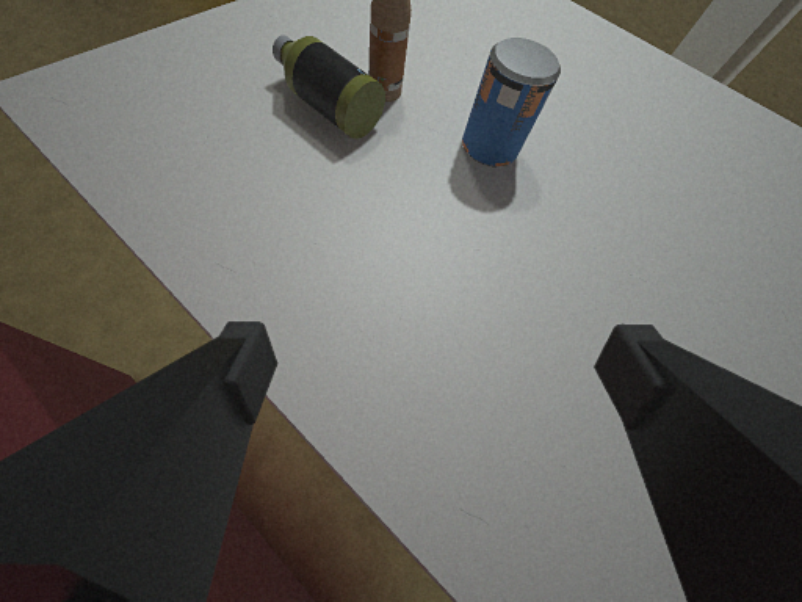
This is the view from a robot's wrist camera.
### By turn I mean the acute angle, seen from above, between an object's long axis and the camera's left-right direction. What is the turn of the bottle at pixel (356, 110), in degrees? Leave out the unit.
43

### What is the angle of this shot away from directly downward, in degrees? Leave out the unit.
27

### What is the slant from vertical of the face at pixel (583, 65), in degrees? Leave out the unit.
90

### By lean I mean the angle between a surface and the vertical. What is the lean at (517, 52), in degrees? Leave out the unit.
90

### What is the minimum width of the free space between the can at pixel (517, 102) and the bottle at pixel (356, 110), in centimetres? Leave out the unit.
10.2

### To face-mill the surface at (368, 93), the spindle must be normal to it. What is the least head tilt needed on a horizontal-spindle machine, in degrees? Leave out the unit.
1

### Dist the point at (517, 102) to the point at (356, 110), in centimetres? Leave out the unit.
17.2

